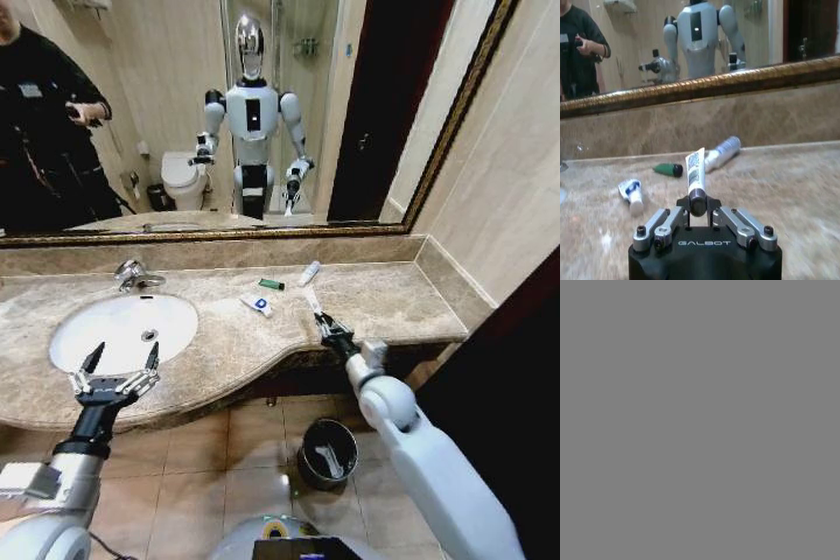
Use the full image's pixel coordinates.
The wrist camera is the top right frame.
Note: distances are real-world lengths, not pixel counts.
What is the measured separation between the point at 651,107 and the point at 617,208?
0.936 feet

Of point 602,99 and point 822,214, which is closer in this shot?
point 822,214

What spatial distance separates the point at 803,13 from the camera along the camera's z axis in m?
1.408

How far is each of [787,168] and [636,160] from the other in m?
0.469

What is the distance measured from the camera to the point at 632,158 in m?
0.667

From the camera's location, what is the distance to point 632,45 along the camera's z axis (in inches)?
109.89

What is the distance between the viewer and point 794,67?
524 mm

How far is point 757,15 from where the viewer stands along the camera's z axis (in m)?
2.633

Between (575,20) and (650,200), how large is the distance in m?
1.655

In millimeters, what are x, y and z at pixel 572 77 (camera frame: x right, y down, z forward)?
(-1046, -383, 1497)

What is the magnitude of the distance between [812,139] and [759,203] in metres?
0.284

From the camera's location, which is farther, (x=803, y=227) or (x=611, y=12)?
(x=611, y=12)

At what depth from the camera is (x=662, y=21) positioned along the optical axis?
99.28 inches

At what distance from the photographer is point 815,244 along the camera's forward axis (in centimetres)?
29.1

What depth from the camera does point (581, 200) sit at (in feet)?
1.548

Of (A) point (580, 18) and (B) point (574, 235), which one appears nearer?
(B) point (574, 235)

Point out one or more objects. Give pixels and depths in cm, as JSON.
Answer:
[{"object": "white tube", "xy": [695, 173], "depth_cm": 24.5}]

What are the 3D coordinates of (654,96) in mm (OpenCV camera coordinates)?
(-149, -107, 611)
